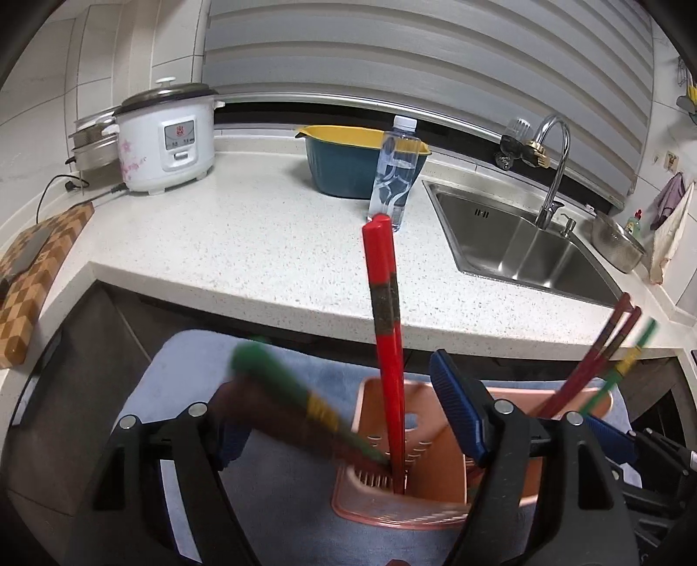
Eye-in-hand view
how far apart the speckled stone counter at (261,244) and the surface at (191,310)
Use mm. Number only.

128

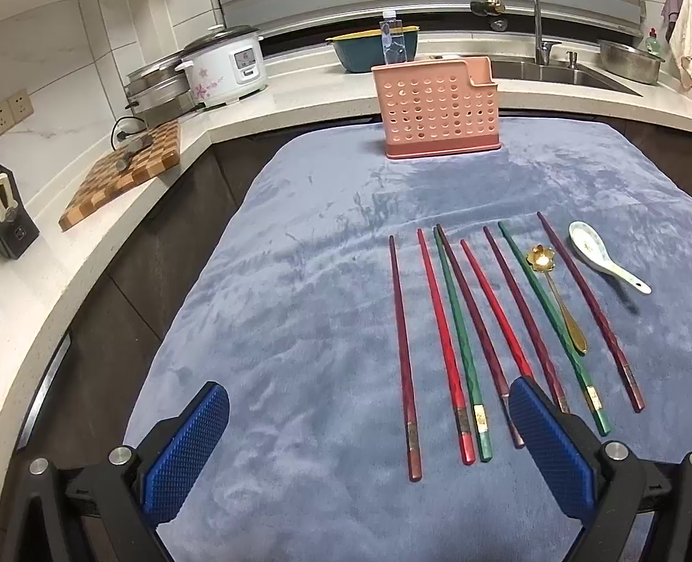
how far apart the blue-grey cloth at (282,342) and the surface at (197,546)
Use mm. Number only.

181

